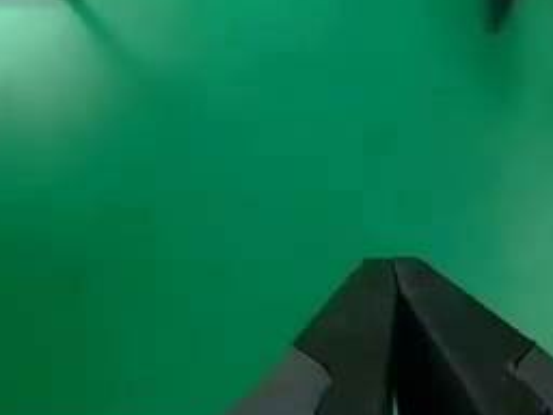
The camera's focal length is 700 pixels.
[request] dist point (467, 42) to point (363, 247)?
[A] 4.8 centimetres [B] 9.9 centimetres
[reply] [B]
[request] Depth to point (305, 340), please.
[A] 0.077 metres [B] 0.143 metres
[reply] [A]
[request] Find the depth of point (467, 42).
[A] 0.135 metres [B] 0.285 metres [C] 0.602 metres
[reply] [B]
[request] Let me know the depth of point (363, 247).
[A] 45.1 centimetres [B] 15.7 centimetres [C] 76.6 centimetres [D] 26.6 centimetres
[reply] [D]
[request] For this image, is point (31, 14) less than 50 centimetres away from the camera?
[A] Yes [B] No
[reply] [A]
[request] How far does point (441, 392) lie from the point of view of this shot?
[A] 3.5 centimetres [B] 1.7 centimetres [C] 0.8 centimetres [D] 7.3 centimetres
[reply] [D]
